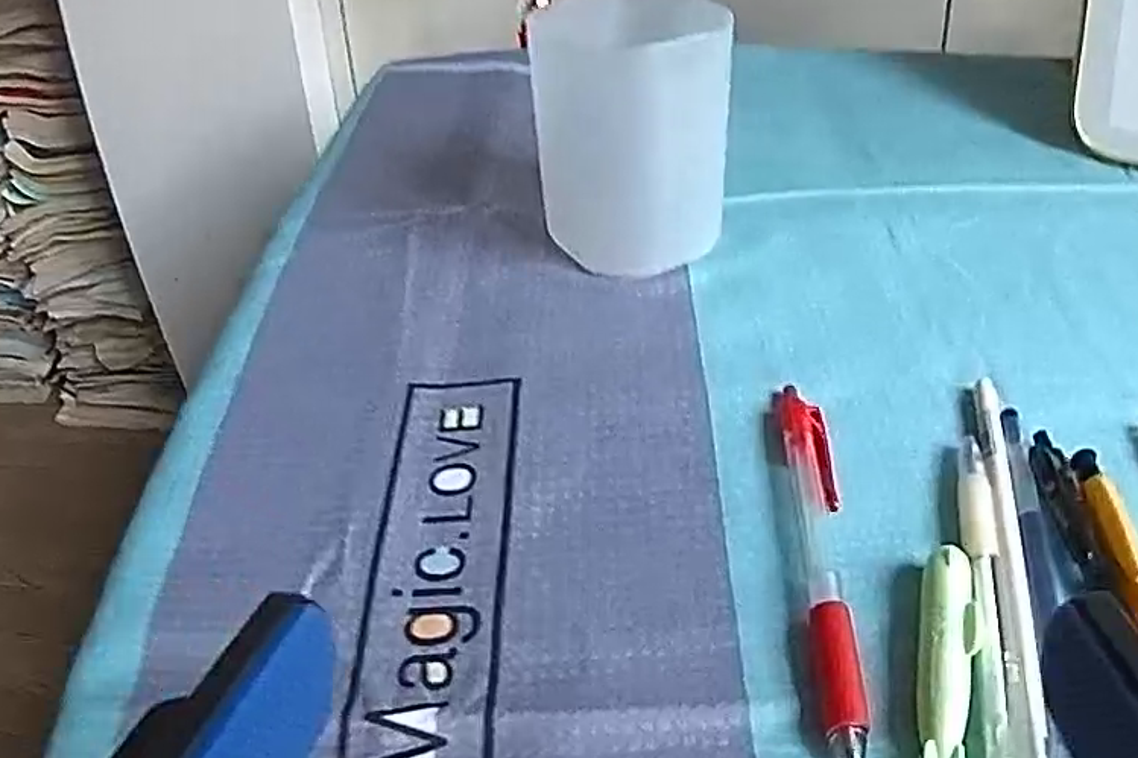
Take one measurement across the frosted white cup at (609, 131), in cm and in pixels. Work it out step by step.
Actual size ≈ 7.0 cm
Edge pixels: (537, 131), (727, 131)
Size in the image = 727 - 537 = 190 px
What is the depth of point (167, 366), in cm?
96.6
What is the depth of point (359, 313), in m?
0.334
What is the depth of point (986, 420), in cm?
29.0
